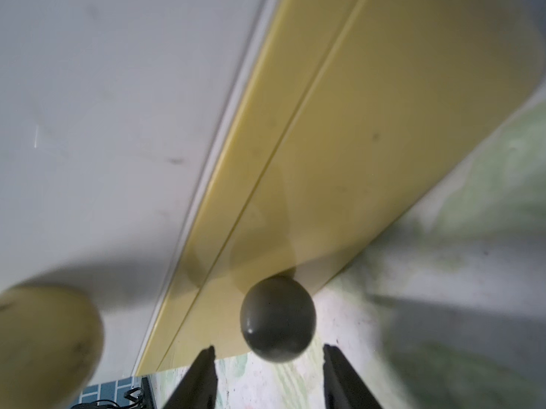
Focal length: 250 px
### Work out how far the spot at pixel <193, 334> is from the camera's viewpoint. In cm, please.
10.7 cm

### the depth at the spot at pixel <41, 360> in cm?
4.9 cm

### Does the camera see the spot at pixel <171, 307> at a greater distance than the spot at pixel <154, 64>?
yes

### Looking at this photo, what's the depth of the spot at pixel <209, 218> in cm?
6.0 cm

